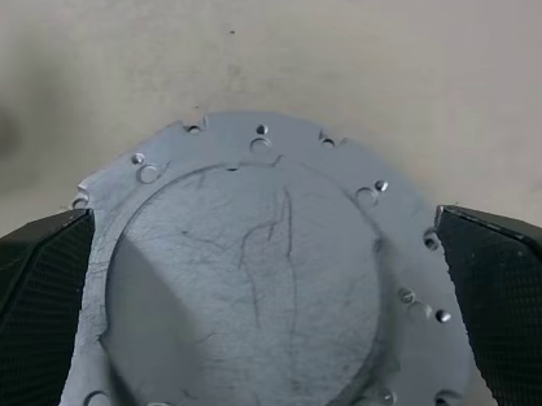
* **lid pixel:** <245, 273>
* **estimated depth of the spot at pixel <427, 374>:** 4 inches
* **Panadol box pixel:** not visible
